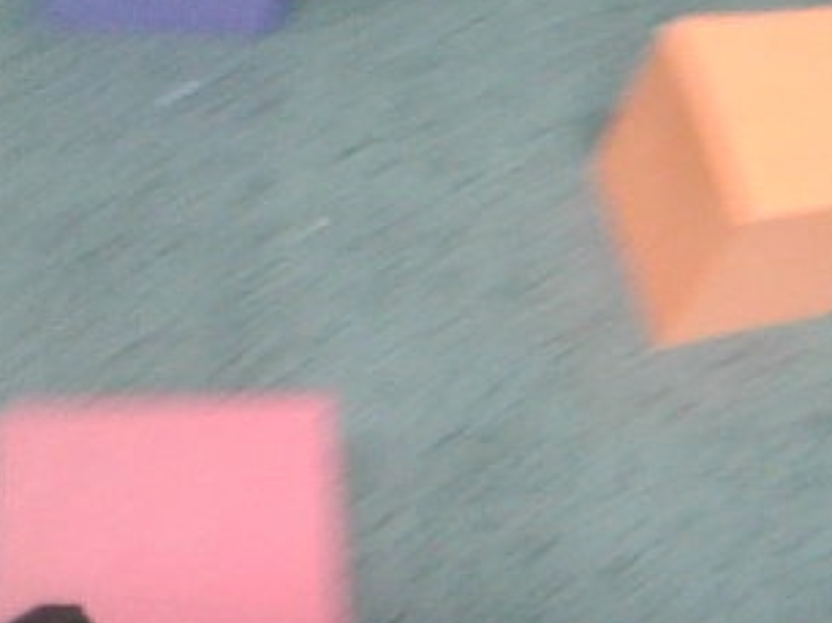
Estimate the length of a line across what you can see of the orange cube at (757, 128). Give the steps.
Physical size ~ 8.8 cm
Edges: (719, 14), (819, 313)
Size in pixels = sqrt((819 - 719)**2 + (313 - 14)**2) = 315 px
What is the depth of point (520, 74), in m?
0.394
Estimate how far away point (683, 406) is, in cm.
35.6
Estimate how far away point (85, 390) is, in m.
0.310
